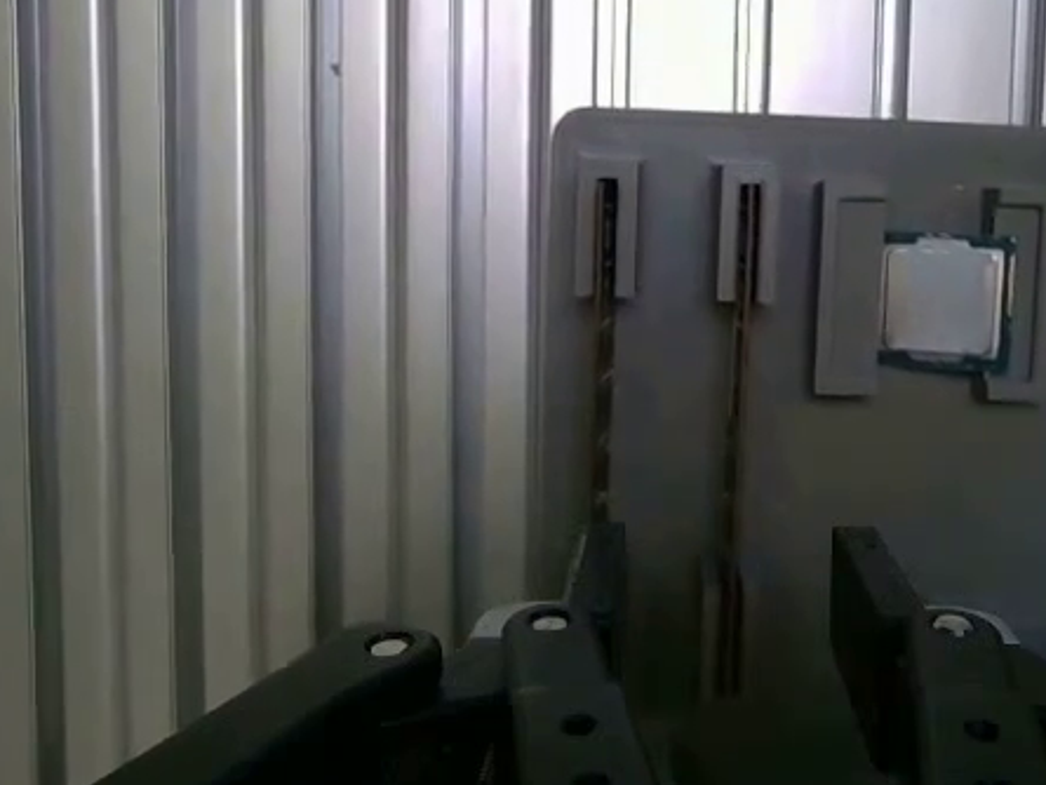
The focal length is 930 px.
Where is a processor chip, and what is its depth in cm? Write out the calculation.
Position in the image: (946, 302)
Opposite edges: (943, 367), (949, 237)
Apparent size = √((949 - 943)² + (367 - 237)²) = 130 px
Physical size ≈ 3.5 cm
Depth = focal length × physical size / apparent size = 930 × 3.5 / 130 = 25.0 cm
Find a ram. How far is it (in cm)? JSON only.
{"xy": [734, 398], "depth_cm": 25.6}
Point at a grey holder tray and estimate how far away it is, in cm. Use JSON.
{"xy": [668, 398], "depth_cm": 25.6}
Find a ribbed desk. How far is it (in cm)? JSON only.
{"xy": [196, 280], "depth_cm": 25.9}
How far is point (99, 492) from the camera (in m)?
0.262
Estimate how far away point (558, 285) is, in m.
0.255
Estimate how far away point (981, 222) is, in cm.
25.4
